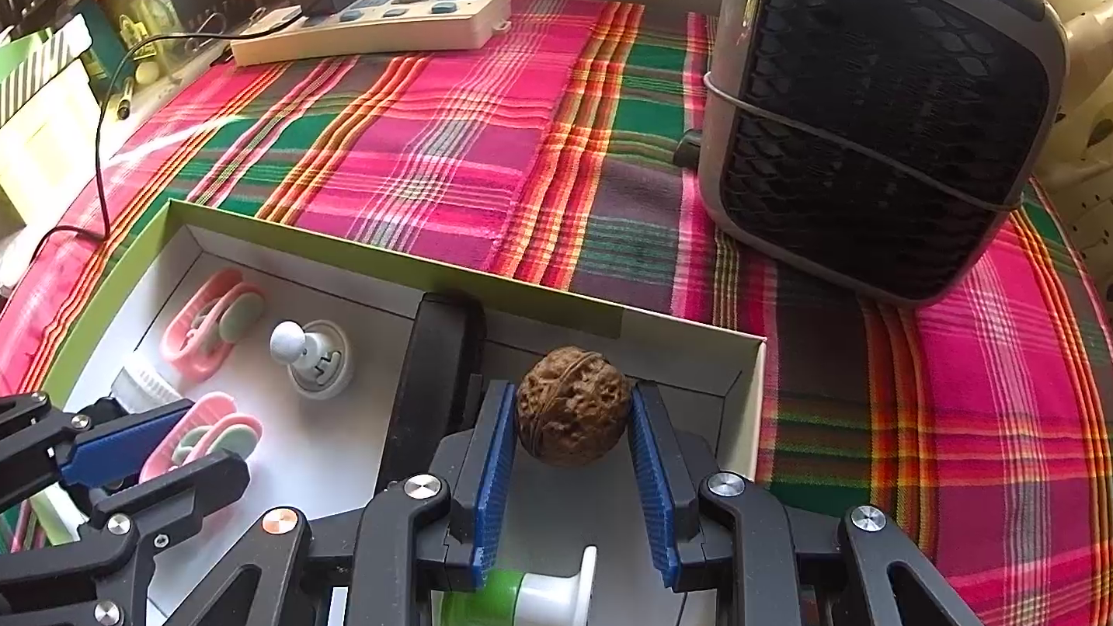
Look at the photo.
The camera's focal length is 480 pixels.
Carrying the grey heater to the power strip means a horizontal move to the left in the frame.
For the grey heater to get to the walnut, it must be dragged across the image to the left.
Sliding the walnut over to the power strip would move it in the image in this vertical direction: up.
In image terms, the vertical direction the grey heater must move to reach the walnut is down.
